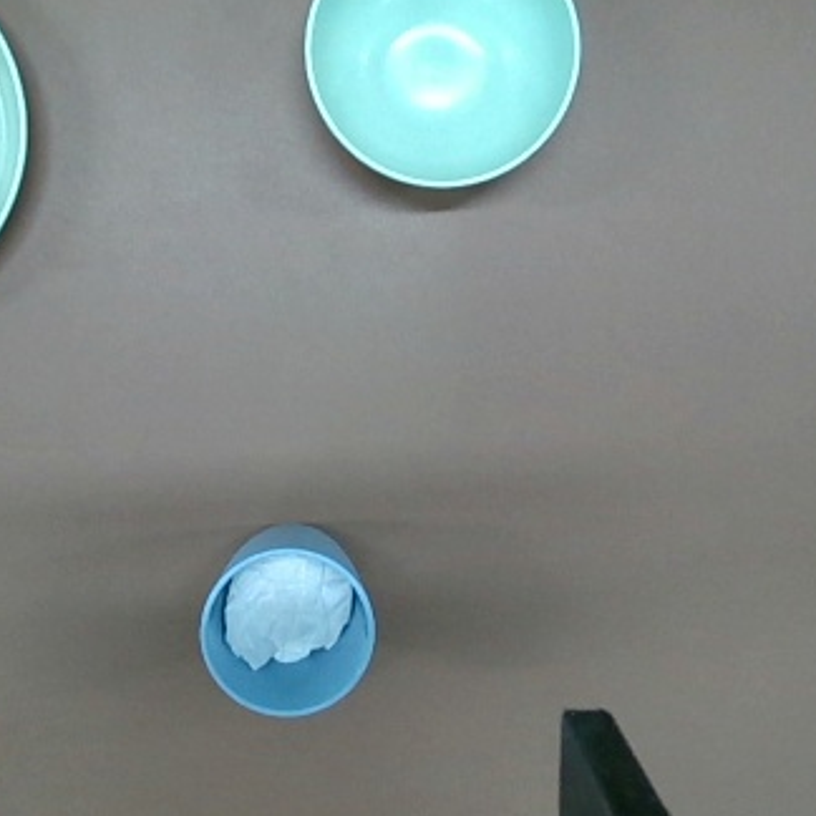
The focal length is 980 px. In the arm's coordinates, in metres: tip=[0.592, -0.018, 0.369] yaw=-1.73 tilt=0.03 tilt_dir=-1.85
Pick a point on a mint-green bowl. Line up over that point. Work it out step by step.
Mint-green bowl: at (444, 36)
Spot straight below the gripper: (302, 415)
Error right in the image ≈ 0.079 m
Error up in the image ≈ 0.200 m
Image right, in the arm's axes = (cos(yaw), sin(yaw)) = (cos(-1.73), sin(-1.73)) = (-0.159, -0.987)
Image up, in the arm's axes = (-sin(yaw), cos(yaw)) = (0.987, -0.159)
Move = error right · image right + error up · image up = 0.079 · (-0.159, -0.987) + 0.200 · (0.987, -0.159) = (0.185, -0.110) m
Target = tip + move = (0.592, -0.018) + (0.185, -0.110) = (0.777, -0.128) m
Distance to move = √(0.185² + (-0.110)²) = 0.215 m
Already lined up (within 0.02 m)? 0.215 ≥ 0.02, so no
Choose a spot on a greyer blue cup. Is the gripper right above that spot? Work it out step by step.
Greyer blue cup: at (283, 691)
Spot straight below the gripper: (302, 415)
Error right in the image ≈ -0.011 m
Error up in the image ≈ -0.126 m
Image right, in the arm's axes = (cos(yaw), sin(yaw)) = (cos(-1.73), sin(-1.73)) = (-0.159, -0.987)
Image up, in the arm's axes = (-sin(yaw), cos(yaw)) = (0.987, -0.159)
Move = error right · image right + error up · image up = -0.011 · (-0.159, -0.987) + (-0.126) · (0.987, -0.159) = (-0.123, 0.031) m
Target = tip + move = (0.592, -0.018) + (-0.123, 0.031) = (0.469, 0.013) m
Distance to move = √((-0.123)² + 0.031²) = 0.127 m
Lined up (within 0.02 m)? 0.127 ≥ 0.02, so no
